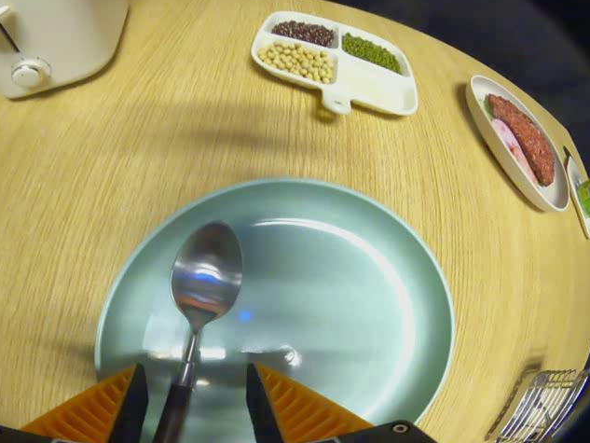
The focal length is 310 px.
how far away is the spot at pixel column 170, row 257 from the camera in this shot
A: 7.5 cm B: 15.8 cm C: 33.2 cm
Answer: B
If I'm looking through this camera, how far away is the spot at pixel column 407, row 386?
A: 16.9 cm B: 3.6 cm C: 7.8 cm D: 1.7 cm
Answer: A
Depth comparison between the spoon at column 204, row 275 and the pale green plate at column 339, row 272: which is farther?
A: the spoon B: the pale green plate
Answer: B
